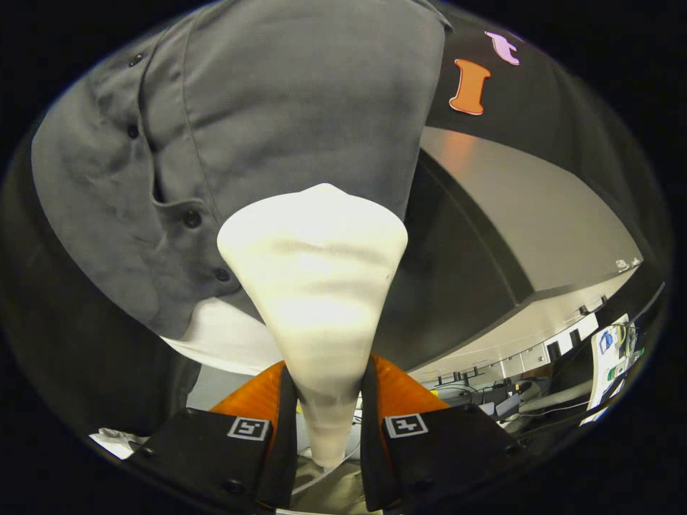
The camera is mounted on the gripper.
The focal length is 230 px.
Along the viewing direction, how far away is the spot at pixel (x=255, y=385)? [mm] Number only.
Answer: 97
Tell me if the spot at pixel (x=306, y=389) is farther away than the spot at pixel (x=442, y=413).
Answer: Yes.
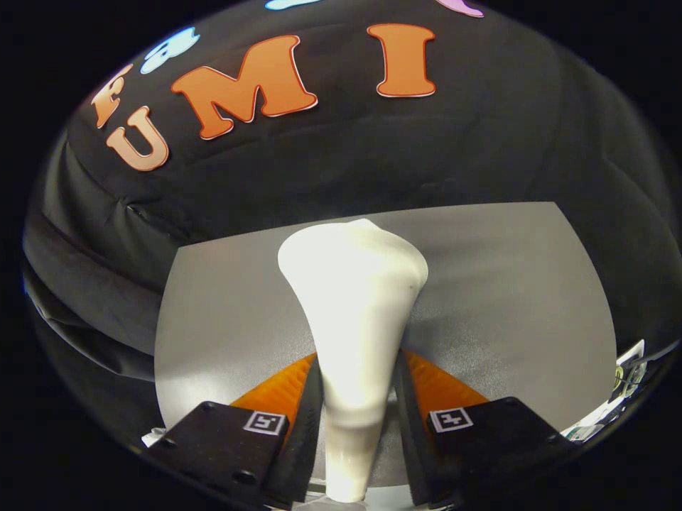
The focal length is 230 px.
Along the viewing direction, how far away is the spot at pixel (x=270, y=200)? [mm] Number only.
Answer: 819
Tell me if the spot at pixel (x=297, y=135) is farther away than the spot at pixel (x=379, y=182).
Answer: No.
